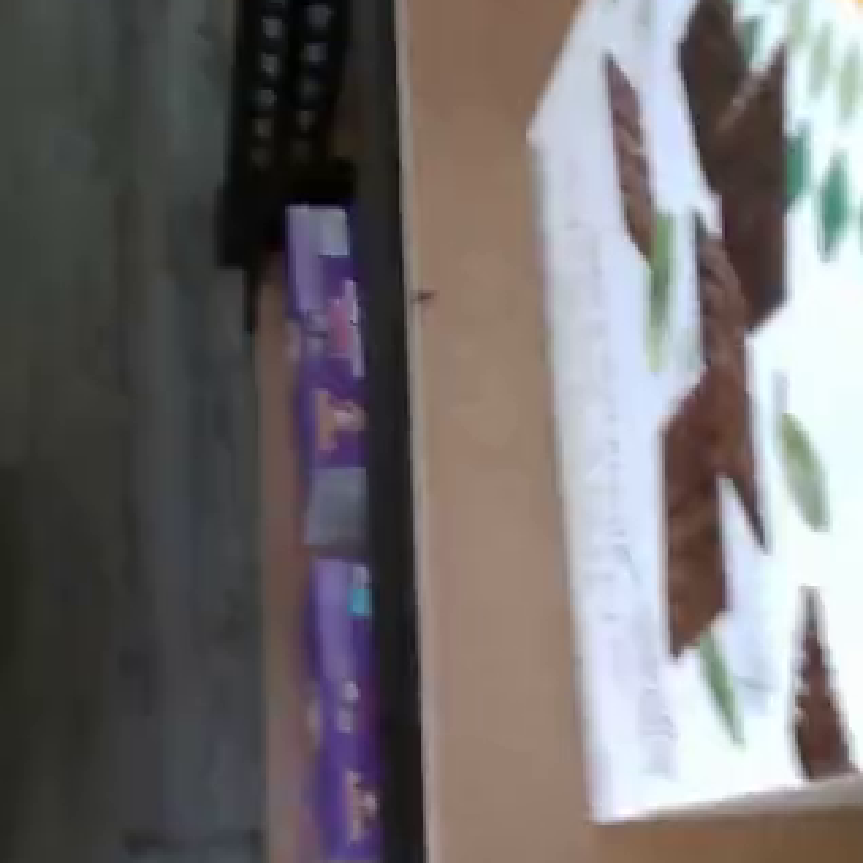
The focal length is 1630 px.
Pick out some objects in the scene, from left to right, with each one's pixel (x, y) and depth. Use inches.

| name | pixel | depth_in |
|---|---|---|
| purple box | [324, 299] | 31.8 |
| purple box | [343, 801] | 28.9 |

